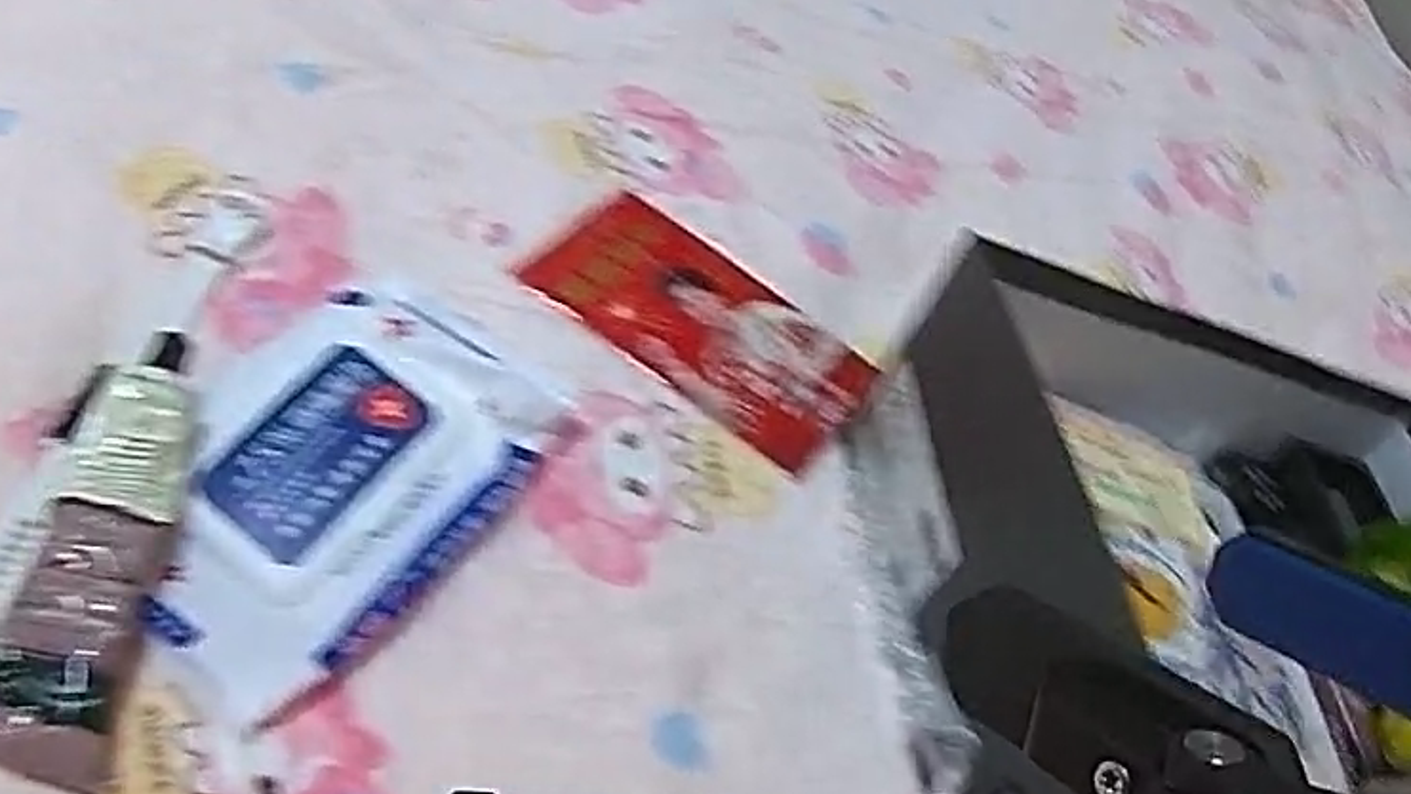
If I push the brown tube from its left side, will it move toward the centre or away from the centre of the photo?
toward the centre
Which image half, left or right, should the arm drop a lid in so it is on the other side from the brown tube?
right
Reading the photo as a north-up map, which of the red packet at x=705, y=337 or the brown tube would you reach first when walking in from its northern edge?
the red packet
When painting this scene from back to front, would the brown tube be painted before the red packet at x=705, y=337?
no
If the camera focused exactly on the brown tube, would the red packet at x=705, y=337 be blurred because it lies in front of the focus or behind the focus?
behind the focus
